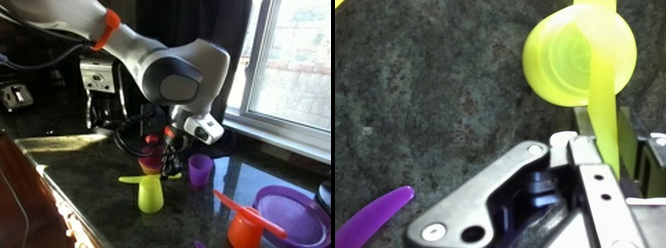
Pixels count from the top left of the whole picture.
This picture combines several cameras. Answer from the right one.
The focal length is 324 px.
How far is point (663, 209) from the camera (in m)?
0.094
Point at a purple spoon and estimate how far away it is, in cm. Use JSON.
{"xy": [368, 218], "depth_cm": 26.1}
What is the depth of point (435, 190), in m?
0.264
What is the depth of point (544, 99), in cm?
26.3
